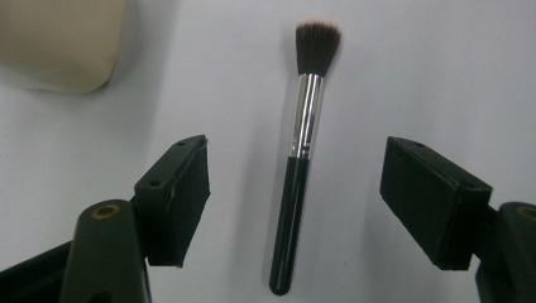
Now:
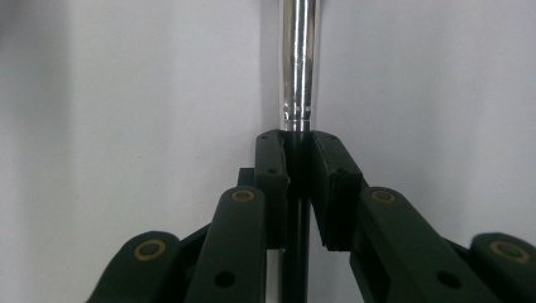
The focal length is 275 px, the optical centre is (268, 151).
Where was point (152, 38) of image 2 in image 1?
[213, 90]
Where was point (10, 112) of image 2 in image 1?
[109, 125]
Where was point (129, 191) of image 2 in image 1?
hidden
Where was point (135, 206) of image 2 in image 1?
hidden
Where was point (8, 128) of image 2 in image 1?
[105, 135]
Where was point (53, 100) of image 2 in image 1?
[139, 121]
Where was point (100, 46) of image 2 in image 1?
[178, 90]
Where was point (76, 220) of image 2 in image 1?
hidden
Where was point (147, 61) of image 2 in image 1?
[207, 104]
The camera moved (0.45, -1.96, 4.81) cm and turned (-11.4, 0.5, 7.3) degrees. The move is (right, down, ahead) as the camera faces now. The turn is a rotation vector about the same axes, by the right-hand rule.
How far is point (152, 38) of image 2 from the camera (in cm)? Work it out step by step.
In image 1: (213, 90)
Lens distortion: small
Corrected for the turn = (213, 90) rotated by (11.4, -0.5, -7.3) degrees = (195, 38)
Disparity in x = 195 - 152 = 43 px
Pixels from centre = 195 - 268 = -73 px
Depth = (focal length * move right - pixels from centre * move ahead) / disparity = (275 * 0.45 - (-73) * 4.81) / 43 = (123.75 - (-351.13)) / 43 = 474.88 / 43 = 11.0 cm
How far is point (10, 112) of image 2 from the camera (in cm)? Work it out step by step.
In image 1: (109, 125)
Lens distortion: small
Corrected for the turn = (109, 125) rotated by (11.4, -0.5, -7.3) degrees = (95, 90)
Disparity in x = 95 - 10 = 85 px
Pixels from centre = 95 - 268 = -173 px
Depth = (focal length * move right - pixels from centre * move ahead) / disparity = (275 * 0.45 - (-173) * 4.81) / 85 = (123.75 - (-832.13)) / 85 = 955.88 / 85 = 11.2 cm
